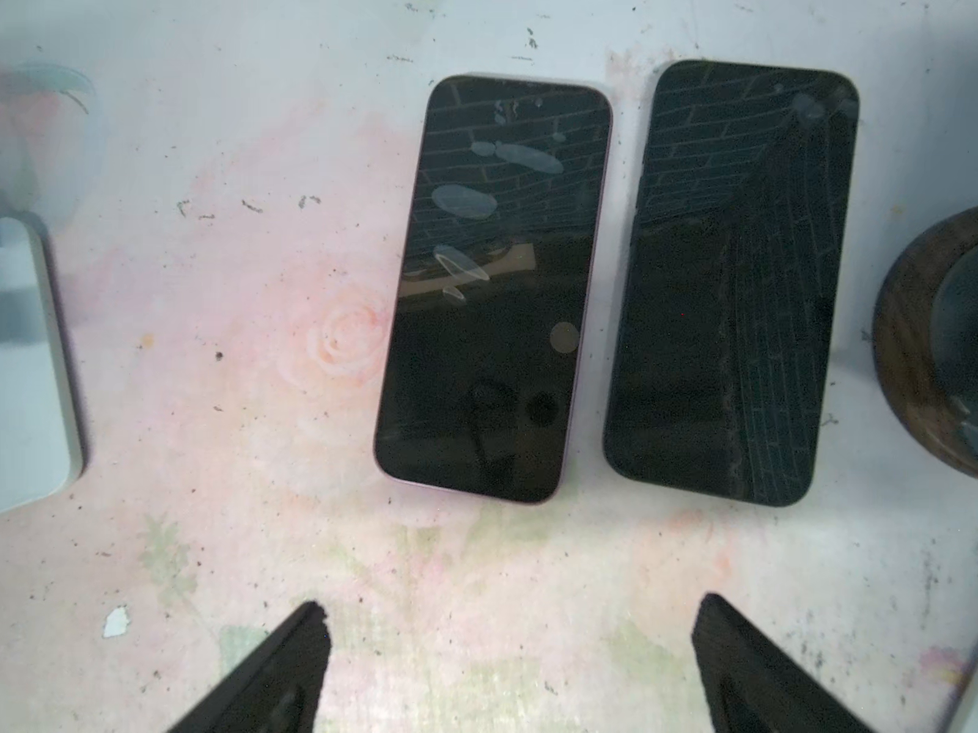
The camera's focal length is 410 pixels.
Question: How broad is the phone at column 492, row 286?
Answer: Roughly 2.8 inches.

Question: how long is the phone at column 492, row 286 actually, not in the image
Answer: Roughly 5.7 inches.

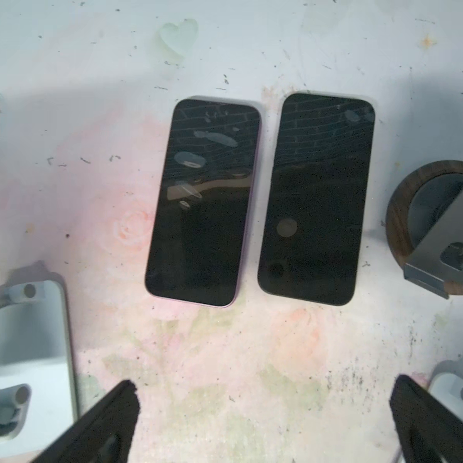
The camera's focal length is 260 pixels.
Question: How broad is the dark phone at column 214, row 132?
Answer: Roughly 2.7 inches.

Question: how long is the dark phone at column 214, row 132 actually, not in the image
Answer: Roughly 5.7 inches.

